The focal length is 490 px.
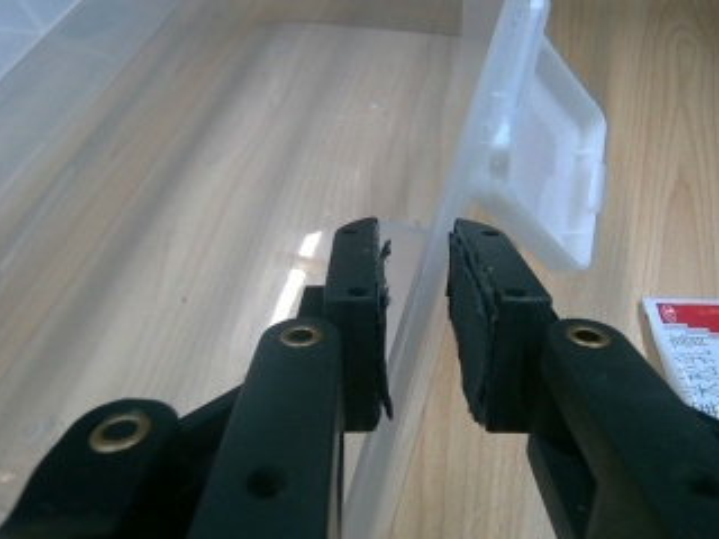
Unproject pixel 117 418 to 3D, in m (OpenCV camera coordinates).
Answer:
(-0.030, 0.019, 0.063)

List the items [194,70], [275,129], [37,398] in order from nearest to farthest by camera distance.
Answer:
[37,398] < [275,129] < [194,70]

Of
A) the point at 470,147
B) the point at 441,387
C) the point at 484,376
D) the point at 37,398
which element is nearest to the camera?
the point at 484,376

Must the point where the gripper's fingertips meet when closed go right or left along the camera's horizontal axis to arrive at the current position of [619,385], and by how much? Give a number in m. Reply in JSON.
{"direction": "right", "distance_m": 0.019}

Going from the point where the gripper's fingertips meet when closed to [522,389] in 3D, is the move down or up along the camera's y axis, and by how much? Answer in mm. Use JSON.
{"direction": "down", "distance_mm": 18}

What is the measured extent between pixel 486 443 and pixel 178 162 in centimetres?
21.1

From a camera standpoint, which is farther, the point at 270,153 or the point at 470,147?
the point at 270,153

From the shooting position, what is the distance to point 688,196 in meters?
0.212

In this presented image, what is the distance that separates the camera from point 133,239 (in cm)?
24.6

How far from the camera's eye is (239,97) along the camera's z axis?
29.2cm

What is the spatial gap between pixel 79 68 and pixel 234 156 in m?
0.154

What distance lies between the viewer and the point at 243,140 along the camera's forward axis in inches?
10.70

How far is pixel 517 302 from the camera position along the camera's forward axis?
0.252ft

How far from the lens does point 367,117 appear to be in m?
0.267

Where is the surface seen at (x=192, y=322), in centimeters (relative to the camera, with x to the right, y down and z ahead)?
(-7.3, 2.3, 21.6)

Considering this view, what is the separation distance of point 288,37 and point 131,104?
0.106 meters

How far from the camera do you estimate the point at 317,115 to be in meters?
0.274

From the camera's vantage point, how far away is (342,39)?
308 millimetres

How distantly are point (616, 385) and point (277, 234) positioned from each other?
0.189 m

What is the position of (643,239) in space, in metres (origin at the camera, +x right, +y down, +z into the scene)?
(0.123, -0.013, 0.205)

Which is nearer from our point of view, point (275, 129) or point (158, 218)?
point (158, 218)

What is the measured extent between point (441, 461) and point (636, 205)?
0.143 m

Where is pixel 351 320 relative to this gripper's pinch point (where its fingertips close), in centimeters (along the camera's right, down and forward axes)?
(-1.6, 0.6, -3.0)

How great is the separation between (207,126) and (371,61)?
104mm

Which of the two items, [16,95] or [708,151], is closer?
[708,151]

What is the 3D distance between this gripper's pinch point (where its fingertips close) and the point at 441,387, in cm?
8.8

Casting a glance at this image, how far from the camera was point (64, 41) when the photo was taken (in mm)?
352
